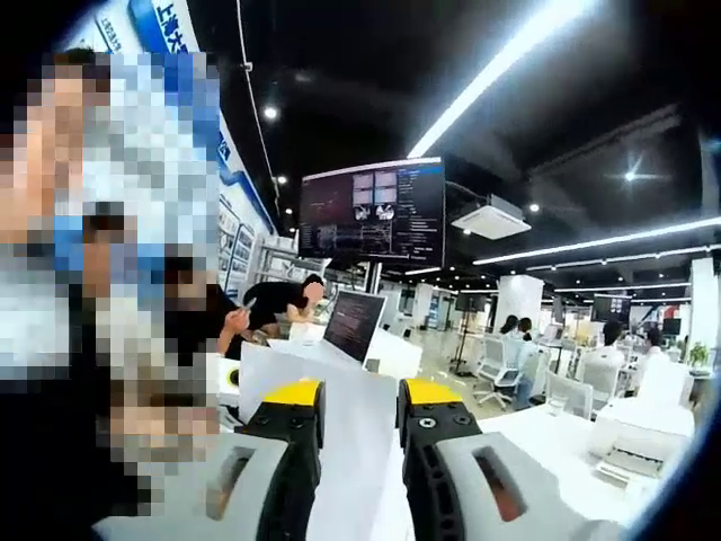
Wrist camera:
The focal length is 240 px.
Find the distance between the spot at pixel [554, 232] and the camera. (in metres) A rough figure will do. 3.04
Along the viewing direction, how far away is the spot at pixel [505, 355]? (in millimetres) 2321
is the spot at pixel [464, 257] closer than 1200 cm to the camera Yep.
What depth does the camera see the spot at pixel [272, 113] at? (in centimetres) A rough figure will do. 207
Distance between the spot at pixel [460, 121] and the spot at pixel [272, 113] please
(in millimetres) 2002
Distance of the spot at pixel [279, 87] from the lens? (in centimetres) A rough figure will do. 170
